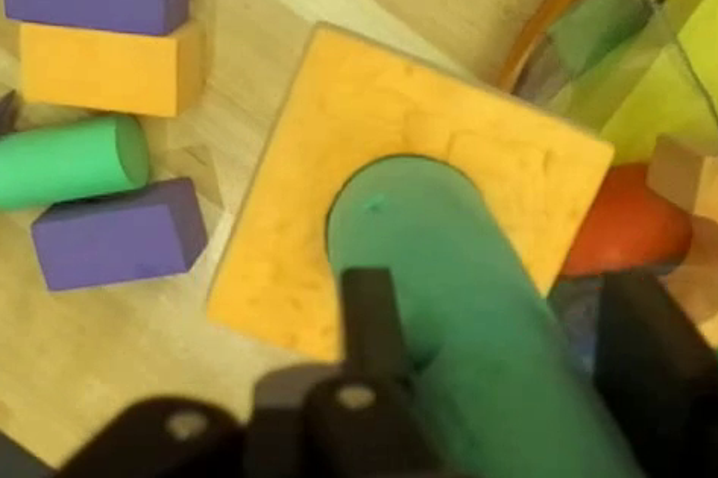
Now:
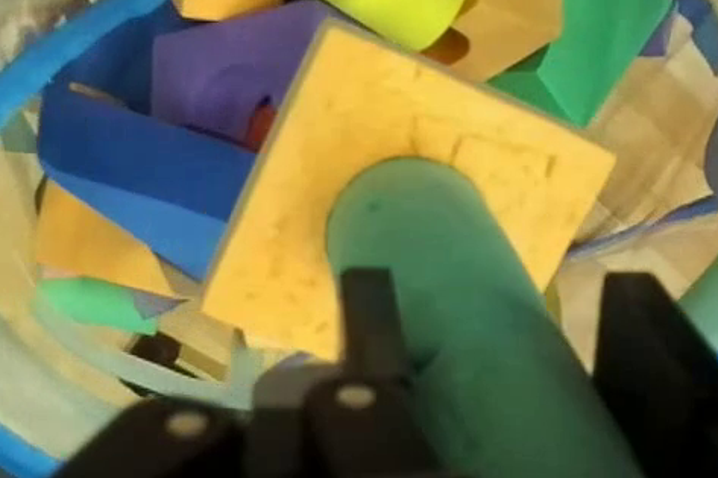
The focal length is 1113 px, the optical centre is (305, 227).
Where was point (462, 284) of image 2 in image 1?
moved
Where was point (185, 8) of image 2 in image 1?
hidden
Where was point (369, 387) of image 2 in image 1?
on the gripper
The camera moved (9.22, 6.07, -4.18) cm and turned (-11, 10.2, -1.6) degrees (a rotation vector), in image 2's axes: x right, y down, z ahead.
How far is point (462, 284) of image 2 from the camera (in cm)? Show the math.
In image 1: it moved, so can't triangulate
Depth ≈ 17.5 cm
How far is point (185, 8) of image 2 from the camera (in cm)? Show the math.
In image 1: hidden, so can't triangulate
Depth ≈ 42.4 cm
